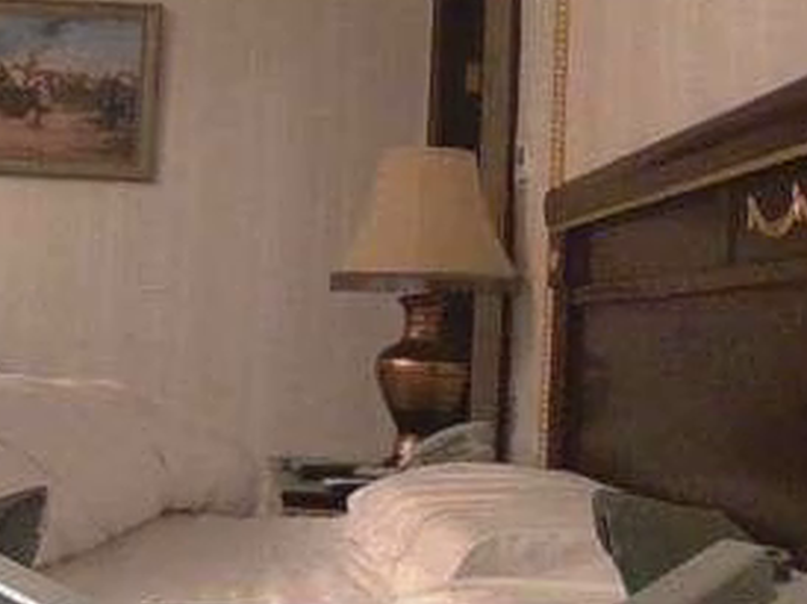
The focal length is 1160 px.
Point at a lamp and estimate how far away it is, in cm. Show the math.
Position in the image: (422, 246)
Edge pixels: (382, 158), (464, 404)
Apparent span = √((464 − 382)² + (404 − 158)²) = 259 px
Physical span ≈ 55.7 cm
Depth = focal length × physical span ÷ apparent span = 1160 × 55.7 ÷ 259 = 249.5 cm
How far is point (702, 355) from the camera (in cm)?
144.7
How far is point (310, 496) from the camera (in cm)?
204.8
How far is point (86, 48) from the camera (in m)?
3.701
